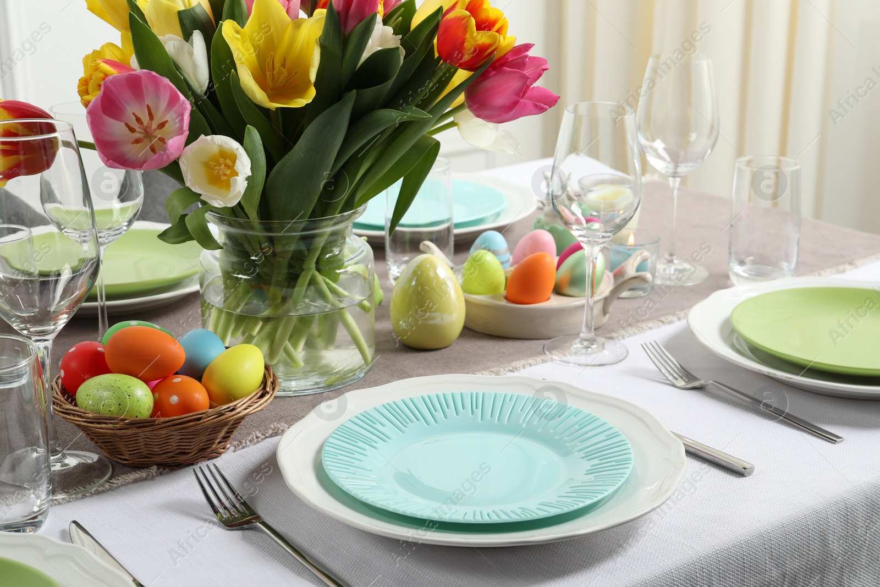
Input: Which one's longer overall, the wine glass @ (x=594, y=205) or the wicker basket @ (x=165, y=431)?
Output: The wine glass.
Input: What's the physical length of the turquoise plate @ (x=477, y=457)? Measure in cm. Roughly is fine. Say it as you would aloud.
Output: Twenty-one centimetres.
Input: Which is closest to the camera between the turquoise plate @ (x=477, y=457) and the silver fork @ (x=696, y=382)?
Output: The turquoise plate.
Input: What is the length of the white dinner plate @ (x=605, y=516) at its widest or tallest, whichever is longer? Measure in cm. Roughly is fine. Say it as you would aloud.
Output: Twenty-seven centimetres.
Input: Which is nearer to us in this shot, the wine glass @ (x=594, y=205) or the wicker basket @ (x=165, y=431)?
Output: The wicker basket.
